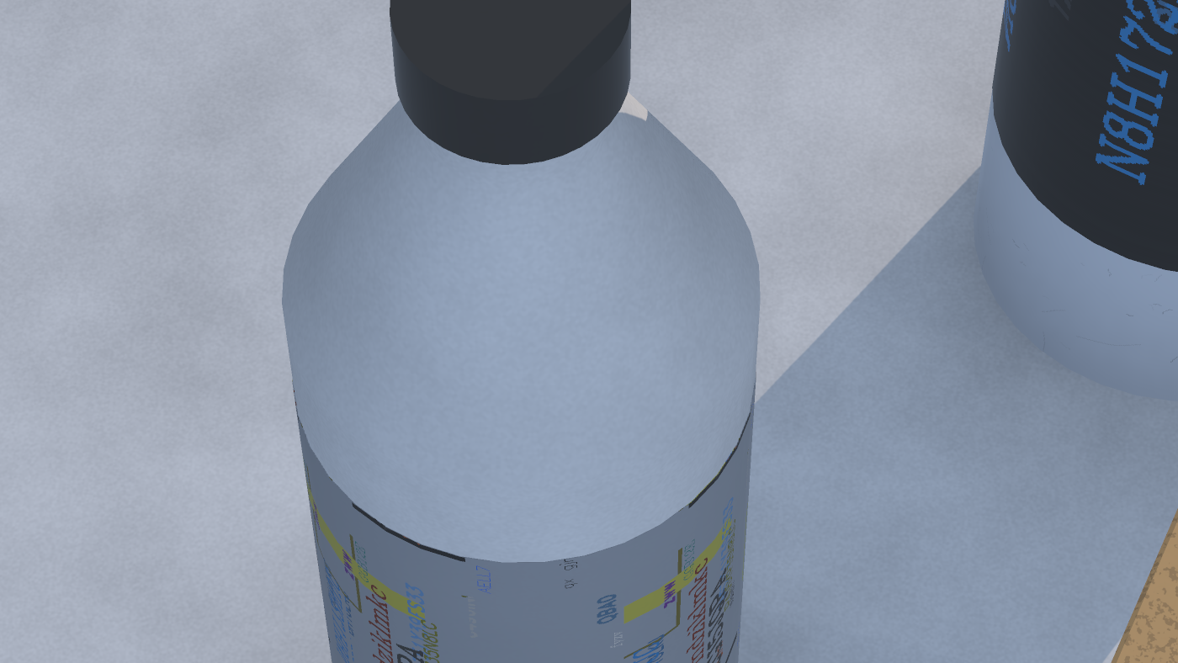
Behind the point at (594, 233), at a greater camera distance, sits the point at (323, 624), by 161 mm.
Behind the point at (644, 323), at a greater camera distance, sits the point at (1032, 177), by 151 mm.
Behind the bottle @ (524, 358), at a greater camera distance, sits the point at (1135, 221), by 141 mm.
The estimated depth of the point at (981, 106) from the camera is 664 mm.
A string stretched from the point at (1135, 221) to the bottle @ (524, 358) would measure 176 mm.
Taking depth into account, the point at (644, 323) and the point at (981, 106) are 231 mm apart.
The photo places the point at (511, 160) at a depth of 424 mm.
